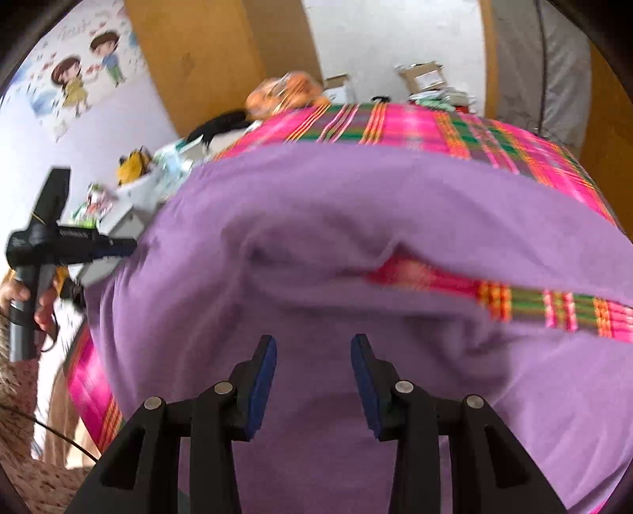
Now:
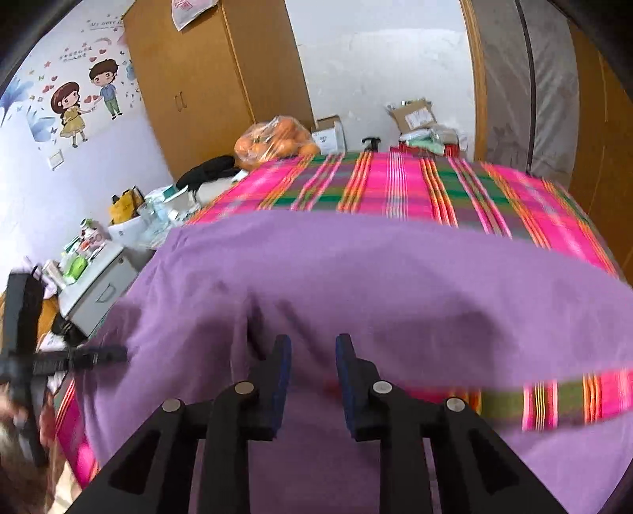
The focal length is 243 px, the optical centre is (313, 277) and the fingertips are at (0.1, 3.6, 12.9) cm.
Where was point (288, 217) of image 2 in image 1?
[315, 147]
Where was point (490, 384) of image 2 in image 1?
[511, 281]
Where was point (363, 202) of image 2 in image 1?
[383, 140]
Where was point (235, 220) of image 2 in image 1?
[262, 151]
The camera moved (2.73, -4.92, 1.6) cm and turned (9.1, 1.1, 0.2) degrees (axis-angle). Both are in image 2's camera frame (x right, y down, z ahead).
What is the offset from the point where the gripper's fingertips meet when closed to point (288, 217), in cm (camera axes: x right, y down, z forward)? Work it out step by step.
In image 1: (315, 147)
Lens distortion: too large to triangulate
Estimated depth: about 29.8 cm
Right of the camera: about -3.2 cm
Down from the camera: about -7.5 cm
Offset = (right, down, depth) - fingertips = (-3.2, -7.5, 29.8) - (0.1, 3.6, 12.9) = (-3.3, -11.1, 16.9) cm
If I closed now, would that point be between the fingertips? no
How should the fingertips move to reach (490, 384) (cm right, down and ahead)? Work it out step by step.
In image 1: (511, 281)
Lens distortion: too large to triangulate
Estimated depth: about 12.3 cm
Right of the camera: about 12.3 cm
Down from the camera: about 7.4 cm
Offset = (right, down, depth) - fingertips = (12.3, 7.4, 12.3) - (0.1, 3.6, 12.9) = (12.2, 3.8, -0.6) cm
If I closed now, would that point be between the fingertips? no
